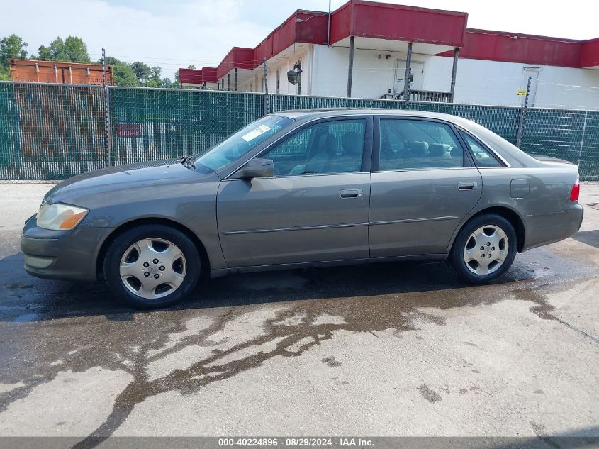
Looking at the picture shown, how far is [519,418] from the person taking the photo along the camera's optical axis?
285 centimetres

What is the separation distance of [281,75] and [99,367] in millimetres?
21504

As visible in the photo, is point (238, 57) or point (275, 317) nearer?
point (275, 317)

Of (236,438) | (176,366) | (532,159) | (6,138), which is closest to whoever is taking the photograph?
(236,438)

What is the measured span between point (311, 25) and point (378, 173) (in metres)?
13.7

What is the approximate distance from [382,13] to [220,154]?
1210 centimetres

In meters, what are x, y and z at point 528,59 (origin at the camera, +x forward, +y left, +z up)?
(20.53, -9.38, 6.74)

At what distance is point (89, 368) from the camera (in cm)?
327

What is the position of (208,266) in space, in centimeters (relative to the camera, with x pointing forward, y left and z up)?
(435, 79, -36)

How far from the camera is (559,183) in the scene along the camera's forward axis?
5.08 m

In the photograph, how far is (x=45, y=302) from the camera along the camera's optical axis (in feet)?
14.3

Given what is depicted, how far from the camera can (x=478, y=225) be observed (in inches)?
191

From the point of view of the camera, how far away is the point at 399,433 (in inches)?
105

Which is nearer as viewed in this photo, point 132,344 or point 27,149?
point 132,344

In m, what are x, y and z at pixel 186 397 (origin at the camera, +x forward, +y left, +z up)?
(2.96, 0.67, -1.02)

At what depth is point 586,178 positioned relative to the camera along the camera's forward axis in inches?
511

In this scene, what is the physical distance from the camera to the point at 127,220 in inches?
158

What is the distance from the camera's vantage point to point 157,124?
10.3 meters

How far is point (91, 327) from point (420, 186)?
305 centimetres

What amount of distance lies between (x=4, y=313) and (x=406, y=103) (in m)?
9.28

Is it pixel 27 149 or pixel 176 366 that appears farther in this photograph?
pixel 27 149

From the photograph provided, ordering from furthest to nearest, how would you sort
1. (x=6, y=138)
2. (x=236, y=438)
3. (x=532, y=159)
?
(x=6, y=138) → (x=532, y=159) → (x=236, y=438)

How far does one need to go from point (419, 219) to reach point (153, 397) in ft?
9.24
